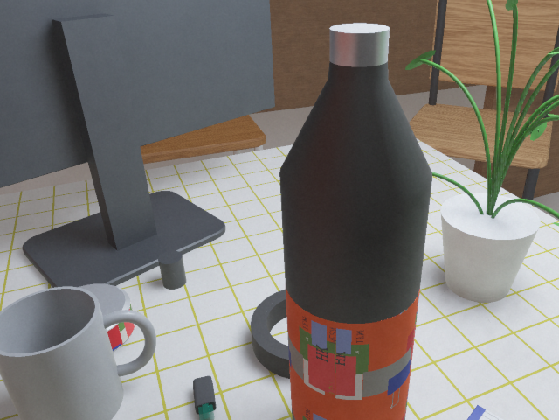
- From where the camera is, is the mug @ (x=68, y=366) the more distant one compared to the monitor @ (x=79, y=110)?
- No
- Checking: how far is the cylinder @ (x=172, y=269) from my camera right now?
- 56.5 cm
- What's the distance between the cylinder @ (x=172, y=269) and the bottle @ (x=354, y=239)?
- 34.9 cm
